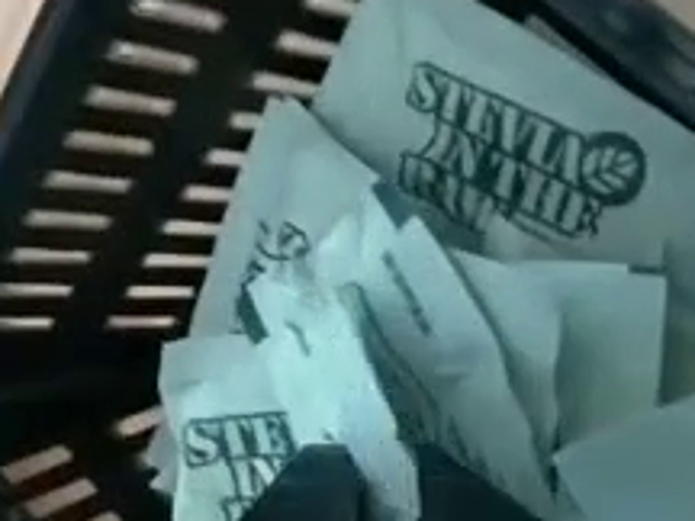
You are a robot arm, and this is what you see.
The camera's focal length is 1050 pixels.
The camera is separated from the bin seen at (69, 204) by 14.3 centimetres.
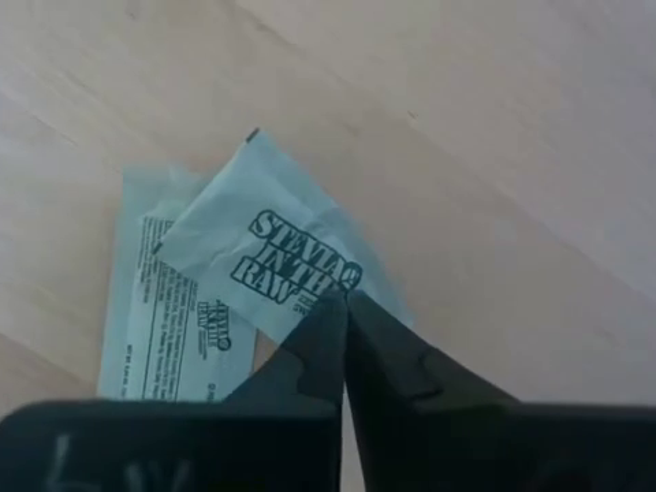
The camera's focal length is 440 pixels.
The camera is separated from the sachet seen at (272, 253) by 10.3 centimetres.
